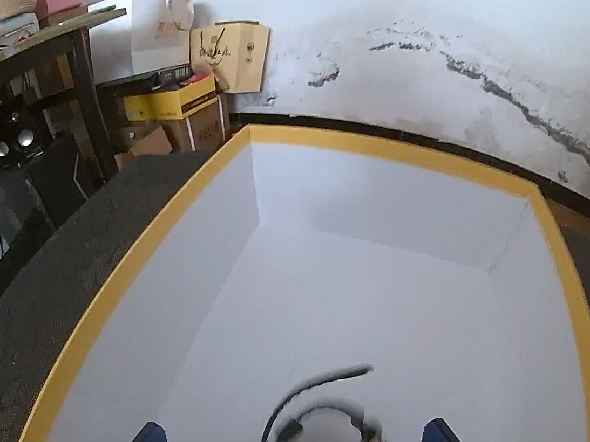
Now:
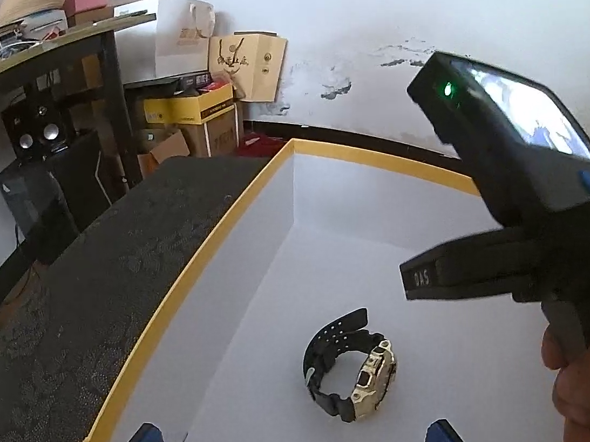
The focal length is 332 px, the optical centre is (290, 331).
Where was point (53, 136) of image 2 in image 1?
[27, 142]
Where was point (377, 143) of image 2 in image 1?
[369, 130]
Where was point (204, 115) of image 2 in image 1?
[185, 109]
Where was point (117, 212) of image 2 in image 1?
[77, 221]
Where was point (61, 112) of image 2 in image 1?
[36, 117]
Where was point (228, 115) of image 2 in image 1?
[211, 108]
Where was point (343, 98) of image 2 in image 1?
[332, 84]
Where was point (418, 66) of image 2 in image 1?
[408, 49]
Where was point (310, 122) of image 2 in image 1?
[298, 111]
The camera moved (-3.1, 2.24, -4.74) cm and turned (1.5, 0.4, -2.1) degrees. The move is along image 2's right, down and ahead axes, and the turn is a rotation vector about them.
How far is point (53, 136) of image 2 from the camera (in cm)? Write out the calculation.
In image 1: (27, 142)
Lens distortion: too large to triangulate
Depth ≈ 62.7 cm
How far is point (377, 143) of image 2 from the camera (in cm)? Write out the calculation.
In image 1: (369, 130)
Lens distortion: too large to triangulate
Depth ≈ 137.4 cm
